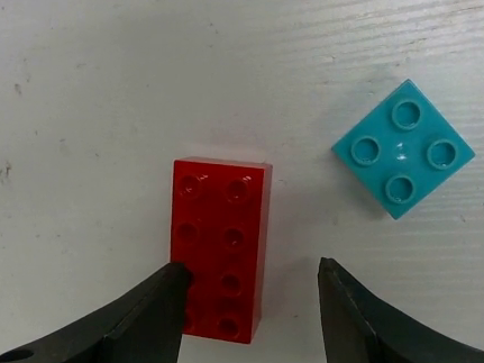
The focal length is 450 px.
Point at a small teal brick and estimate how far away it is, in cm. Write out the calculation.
Position in the image: (403, 150)
Opposite edges: (365, 185), (442, 116)
Apparent span = √((442 - 365)² + (185 - 116)²) = 103 px
True span ≈ 3.1 cm
Depth = focal length · true span / apparent span = 450 · 3.1 / 103 = 13.5 cm
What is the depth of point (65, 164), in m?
0.177
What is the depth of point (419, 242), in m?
0.160
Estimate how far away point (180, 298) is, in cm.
14.0
